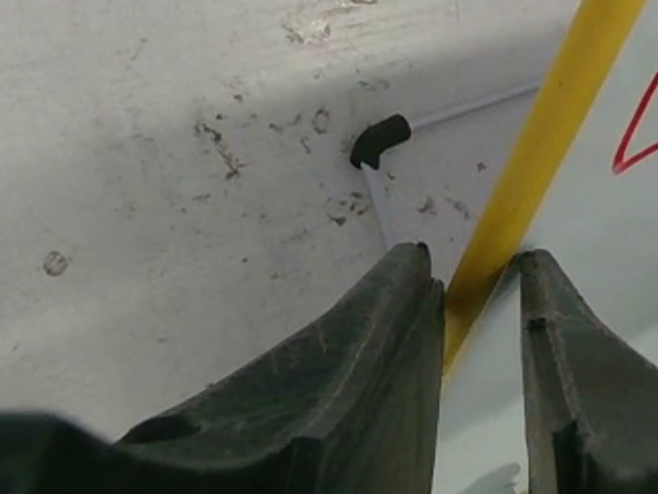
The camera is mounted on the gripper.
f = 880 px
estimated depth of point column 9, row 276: 0.261 m
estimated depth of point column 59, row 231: 0.267 m
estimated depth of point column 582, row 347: 0.094 m
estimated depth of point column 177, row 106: 0.285 m
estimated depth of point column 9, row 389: 0.261 m
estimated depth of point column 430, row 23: 0.338 m
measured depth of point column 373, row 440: 0.086 m
